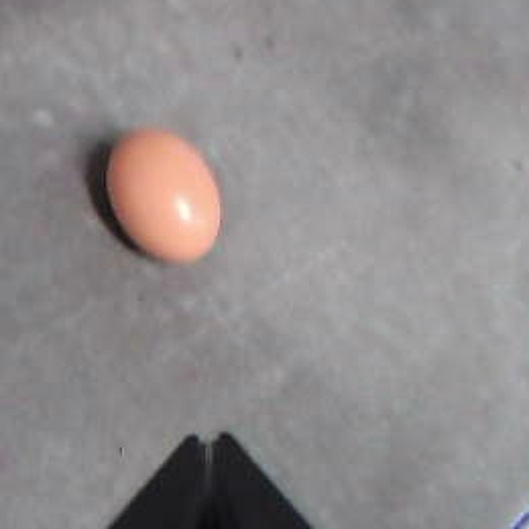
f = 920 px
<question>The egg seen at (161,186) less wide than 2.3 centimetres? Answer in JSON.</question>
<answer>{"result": false}</answer>
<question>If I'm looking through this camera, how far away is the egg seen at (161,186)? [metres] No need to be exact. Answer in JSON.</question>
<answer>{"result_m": 0.37}</answer>
